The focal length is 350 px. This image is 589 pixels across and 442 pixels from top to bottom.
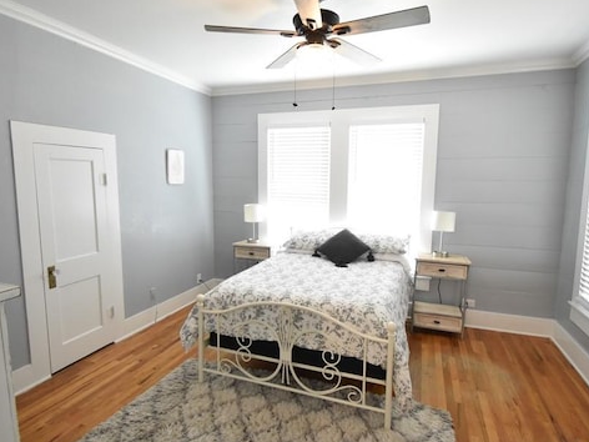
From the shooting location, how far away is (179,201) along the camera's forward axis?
409 cm

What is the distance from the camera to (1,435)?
161cm

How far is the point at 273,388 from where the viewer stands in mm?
2601

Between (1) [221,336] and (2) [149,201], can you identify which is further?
(2) [149,201]

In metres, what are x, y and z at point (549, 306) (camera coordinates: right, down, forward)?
(2.54, 0.85, 3.47)

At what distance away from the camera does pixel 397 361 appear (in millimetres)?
2132

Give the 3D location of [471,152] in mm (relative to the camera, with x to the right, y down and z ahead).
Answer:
(1821, -703, 3595)

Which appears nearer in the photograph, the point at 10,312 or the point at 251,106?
the point at 10,312

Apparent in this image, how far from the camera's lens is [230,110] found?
14.8 ft

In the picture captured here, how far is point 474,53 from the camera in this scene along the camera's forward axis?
3.15m

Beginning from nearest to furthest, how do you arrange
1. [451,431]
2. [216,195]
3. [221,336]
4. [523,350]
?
[451,431]
[221,336]
[523,350]
[216,195]

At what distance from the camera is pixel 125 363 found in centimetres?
294

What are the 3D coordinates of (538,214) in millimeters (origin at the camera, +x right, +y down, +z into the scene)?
(2397, -69, 3430)

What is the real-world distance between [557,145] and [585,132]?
35cm

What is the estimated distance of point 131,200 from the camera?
3.44 metres

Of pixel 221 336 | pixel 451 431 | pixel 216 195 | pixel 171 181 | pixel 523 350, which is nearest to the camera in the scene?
pixel 451 431

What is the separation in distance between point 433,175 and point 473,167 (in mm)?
389

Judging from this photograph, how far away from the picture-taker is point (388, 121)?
3.83 metres

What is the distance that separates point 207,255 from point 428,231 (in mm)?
2787

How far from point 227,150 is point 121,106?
5.01ft

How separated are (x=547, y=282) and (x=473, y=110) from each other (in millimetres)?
1869

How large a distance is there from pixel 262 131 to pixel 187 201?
1.27m

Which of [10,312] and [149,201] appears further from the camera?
[149,201]
